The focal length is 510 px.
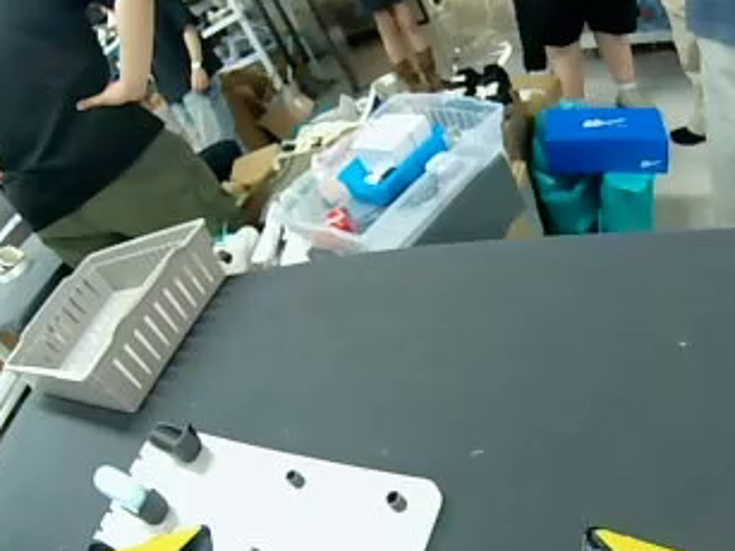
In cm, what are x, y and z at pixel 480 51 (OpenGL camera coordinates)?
(81.1, 171.7, -349.3)

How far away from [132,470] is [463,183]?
0.61 m

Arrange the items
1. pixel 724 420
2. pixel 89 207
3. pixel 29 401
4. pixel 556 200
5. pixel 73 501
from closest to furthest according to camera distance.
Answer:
1. pixel 724 420
2. pixel 73 501
3. pixel 29 401
4. pixel 89 207
5. pixel 556 200

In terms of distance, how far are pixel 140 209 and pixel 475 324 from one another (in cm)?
90.4

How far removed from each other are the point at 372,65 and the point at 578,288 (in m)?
4.17

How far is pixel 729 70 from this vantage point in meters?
0.46

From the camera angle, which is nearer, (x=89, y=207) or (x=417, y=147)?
(x=417, y=147)

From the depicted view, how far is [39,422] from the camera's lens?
0.60m

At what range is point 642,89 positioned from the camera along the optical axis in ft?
7.01

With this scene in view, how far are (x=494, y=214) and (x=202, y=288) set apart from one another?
492 mm

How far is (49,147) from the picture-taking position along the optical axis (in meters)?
0.88

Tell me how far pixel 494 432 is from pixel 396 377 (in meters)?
0.10

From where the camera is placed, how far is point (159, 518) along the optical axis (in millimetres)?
336

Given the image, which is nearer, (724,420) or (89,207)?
(724,420)

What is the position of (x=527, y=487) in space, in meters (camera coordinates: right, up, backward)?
(0.091, -0.119, -0.258)

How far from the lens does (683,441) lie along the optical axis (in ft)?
0.76

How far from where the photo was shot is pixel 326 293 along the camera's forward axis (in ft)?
1.62

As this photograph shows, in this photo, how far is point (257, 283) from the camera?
0.57 metres

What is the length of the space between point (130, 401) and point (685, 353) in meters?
0.52

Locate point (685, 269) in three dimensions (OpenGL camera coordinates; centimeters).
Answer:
(23.4, 1.2, -32.2)

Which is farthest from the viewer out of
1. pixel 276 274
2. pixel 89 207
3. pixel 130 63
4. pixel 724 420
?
pixel 89 207

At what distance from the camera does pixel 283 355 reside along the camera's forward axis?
0.45 metres
